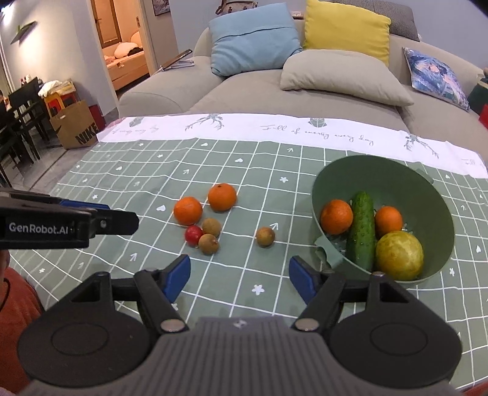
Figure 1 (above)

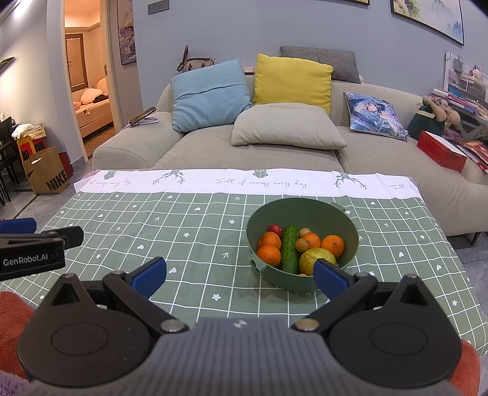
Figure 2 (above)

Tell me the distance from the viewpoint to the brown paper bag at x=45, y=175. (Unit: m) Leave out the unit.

1.439

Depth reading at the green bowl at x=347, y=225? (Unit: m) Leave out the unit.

0.389

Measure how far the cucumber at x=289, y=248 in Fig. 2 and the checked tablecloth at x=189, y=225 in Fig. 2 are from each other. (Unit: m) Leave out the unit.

0.243

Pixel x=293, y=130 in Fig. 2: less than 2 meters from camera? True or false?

True.

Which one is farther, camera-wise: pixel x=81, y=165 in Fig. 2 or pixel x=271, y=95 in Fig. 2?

pixel x=81, y=165 in Fig. 2

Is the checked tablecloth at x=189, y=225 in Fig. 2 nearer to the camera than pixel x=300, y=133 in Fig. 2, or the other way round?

checked tablecloth at x=189, y=225 in Fig. 2

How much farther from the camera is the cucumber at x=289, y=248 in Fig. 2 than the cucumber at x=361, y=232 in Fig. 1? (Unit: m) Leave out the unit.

0.145

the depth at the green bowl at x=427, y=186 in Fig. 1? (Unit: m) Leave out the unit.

0.240

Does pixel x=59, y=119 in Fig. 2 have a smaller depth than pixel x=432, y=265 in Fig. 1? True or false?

False.

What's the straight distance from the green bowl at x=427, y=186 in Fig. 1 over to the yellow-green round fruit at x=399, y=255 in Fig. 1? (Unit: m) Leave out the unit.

0.125

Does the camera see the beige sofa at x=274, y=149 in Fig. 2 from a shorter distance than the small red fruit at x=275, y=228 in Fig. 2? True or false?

False.

